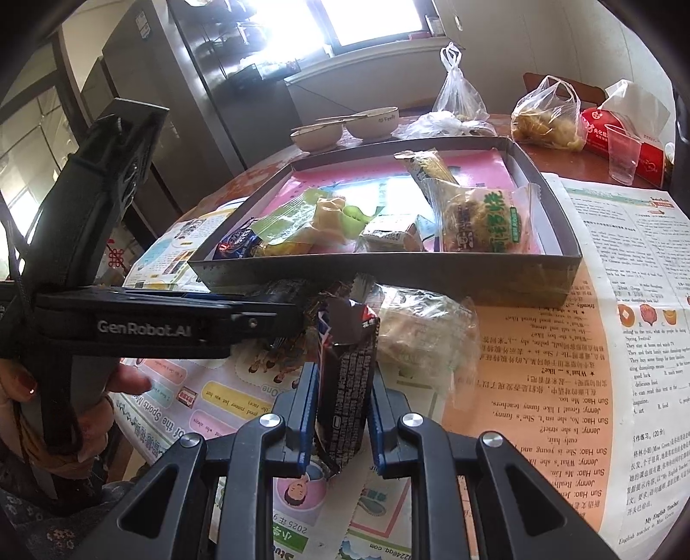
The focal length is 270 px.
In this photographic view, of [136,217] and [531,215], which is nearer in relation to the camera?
[531,215]

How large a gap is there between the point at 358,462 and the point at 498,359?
87 millimetres

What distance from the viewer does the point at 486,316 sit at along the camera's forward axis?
13.8cm

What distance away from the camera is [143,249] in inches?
57.47

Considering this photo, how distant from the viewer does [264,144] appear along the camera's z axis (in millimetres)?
978

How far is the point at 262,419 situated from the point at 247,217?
266mm

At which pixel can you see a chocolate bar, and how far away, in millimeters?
[347,379], 98 millimeters

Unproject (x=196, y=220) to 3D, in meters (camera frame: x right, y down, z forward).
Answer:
(-0.281, -0.155, 0.436)

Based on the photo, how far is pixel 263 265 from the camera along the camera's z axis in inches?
7.07

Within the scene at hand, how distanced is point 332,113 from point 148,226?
1303 mm

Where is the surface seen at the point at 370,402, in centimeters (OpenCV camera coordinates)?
(1.1, 3.8, 9.5)

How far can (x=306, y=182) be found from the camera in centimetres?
33.6

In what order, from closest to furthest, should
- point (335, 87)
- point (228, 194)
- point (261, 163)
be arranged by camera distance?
1. point (228, 194)
2. point (261, 163)
3. point (335, 87)

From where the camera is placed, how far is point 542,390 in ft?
0.321

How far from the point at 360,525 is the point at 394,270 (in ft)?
0.434

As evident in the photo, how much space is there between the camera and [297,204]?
22.3 centimetres

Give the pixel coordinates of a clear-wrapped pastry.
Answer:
(424, 332)

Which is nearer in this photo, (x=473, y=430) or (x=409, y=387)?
(x=473, y=430)

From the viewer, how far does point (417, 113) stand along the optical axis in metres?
1.011
